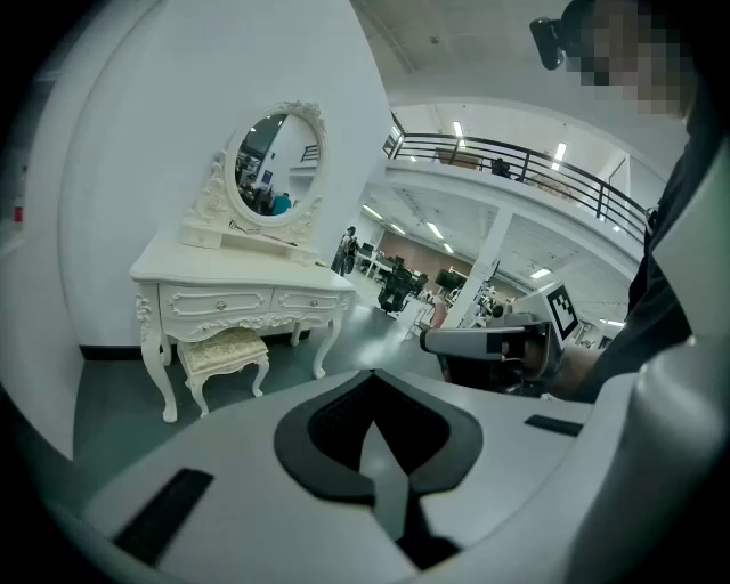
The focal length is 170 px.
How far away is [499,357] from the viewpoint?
0.427ft

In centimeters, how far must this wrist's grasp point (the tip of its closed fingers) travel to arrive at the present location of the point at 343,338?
181.4

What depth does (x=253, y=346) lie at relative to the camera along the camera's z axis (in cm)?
66.7

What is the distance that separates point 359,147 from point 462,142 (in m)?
2.74

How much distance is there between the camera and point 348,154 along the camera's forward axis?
0.93 meters

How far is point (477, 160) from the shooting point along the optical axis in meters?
2.19

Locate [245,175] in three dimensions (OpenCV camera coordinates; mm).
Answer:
(-564, -528, 616)

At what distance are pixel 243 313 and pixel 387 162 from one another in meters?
3.66

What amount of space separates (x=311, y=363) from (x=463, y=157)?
3670mm

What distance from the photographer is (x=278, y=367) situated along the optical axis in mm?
1051

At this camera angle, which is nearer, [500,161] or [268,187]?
[268,187]

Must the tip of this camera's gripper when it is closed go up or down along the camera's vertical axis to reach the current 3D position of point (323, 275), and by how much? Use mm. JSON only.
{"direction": "up", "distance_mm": 127}

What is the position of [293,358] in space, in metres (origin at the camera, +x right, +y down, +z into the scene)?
(-0.561, 0.533, 1.199)

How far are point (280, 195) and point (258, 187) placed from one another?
12.6 centimetres

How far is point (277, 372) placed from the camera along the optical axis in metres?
1.01

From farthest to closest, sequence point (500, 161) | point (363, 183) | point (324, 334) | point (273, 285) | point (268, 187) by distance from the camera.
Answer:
point (500, 161), point (324, 334), point (363, 183), point (268, 187), point (273, 285)

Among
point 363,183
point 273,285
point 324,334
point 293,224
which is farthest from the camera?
point 324,334

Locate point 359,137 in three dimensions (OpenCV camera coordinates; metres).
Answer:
(-0.050, -0.981, 0.906)

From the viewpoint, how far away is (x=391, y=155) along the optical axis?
3023 mm

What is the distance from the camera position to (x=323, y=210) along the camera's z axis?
3.326 ft

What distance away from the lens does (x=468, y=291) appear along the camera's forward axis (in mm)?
2119

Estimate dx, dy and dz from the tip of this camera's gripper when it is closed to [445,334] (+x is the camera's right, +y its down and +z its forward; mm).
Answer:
(65, -10, 41)

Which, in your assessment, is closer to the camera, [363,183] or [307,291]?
[307,291]

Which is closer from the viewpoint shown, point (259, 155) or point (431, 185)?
point (259, 155)

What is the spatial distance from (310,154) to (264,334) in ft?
3.98

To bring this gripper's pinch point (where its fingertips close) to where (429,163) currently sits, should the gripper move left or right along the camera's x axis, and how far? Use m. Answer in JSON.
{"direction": "right", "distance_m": 1.029}

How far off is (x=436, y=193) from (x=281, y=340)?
3140 mm
